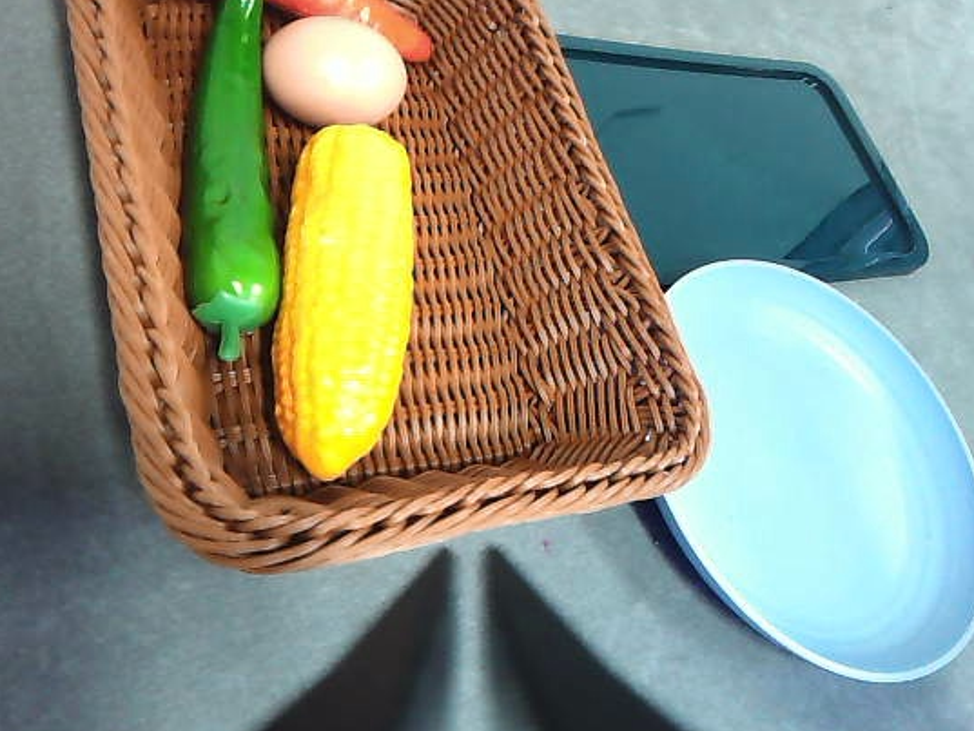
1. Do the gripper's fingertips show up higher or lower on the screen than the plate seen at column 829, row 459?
lower
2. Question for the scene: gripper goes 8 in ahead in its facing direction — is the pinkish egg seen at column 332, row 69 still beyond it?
yes
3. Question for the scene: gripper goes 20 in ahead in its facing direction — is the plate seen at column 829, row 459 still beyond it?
no
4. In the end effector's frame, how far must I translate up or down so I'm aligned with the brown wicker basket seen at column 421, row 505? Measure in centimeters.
down 5 cm
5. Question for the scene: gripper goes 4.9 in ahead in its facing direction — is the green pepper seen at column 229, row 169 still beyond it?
yes
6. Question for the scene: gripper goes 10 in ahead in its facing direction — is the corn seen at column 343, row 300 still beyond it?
no
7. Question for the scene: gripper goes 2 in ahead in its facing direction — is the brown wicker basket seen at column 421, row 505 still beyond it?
yes
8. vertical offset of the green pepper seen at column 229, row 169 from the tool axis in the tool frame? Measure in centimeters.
up 4 cm
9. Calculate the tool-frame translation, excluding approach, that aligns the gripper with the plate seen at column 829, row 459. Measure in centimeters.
right 18 cm; down 12 cm
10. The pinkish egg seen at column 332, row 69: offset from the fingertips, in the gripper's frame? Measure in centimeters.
left 6 cm; up 7 cm; forward 25 cm
